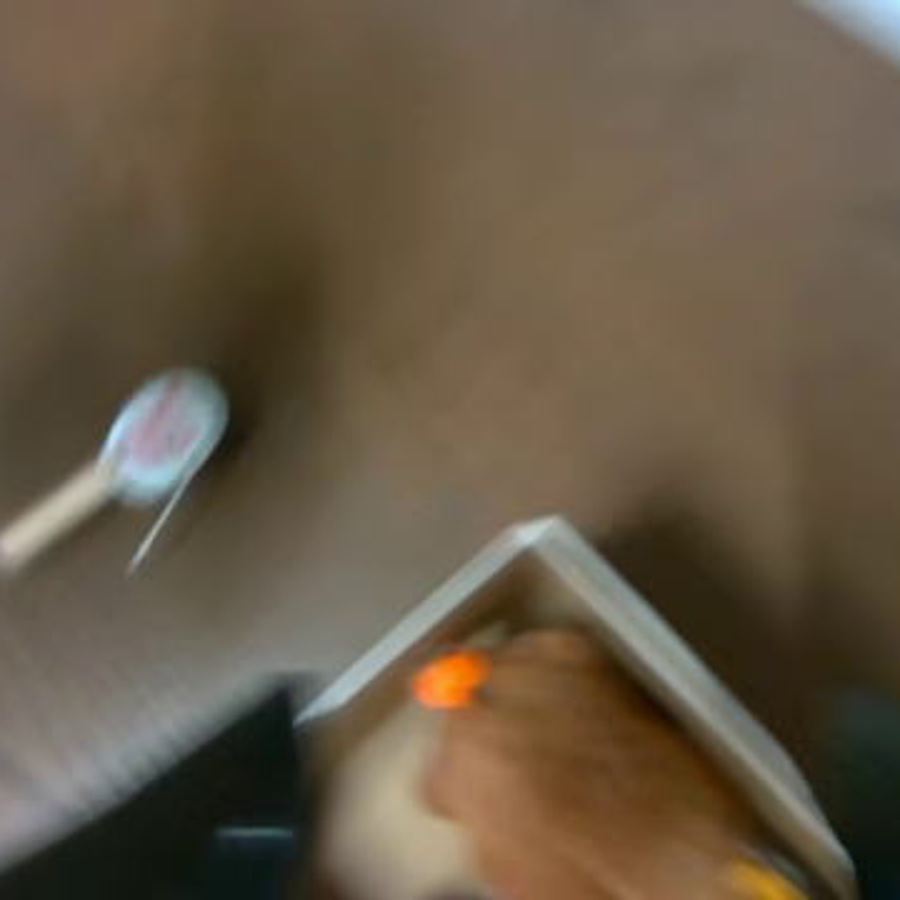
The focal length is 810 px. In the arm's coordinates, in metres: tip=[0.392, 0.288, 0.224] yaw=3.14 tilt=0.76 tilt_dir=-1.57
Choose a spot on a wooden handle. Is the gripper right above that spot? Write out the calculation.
Wooden handle: pixel (81, 496)
Spot straight below the gripper: (566, 734)
Gap right in the picture ≈ -0.197 m
Gap up in the picture ≈ 0.089 m
Picture right, in the arm's axes = (cos(yaw), sin(yaw)) = (cos(3.14), sin(3.14)) = (-1.000, 0.002)
Picture up, in the arm's axes = (-sin(yaw), cos(yaw)) = (-0.002, -1.000)
Move = gap right × picture right + gap up × picture up = -0.197 × (-1.000, 0.002) + 0.089 × (-0.002, -1.000) = (0.197, -0.089) m
New position = tip + move = (0.392, 0.288) + (0.197, -0.089) = (0.589, 0.199) m
Distance to move = √(0.197² + (-0.089)²) = 0.216 m
Lined up (within 0.02 m)? 0.216 ≥ 0.02, so no
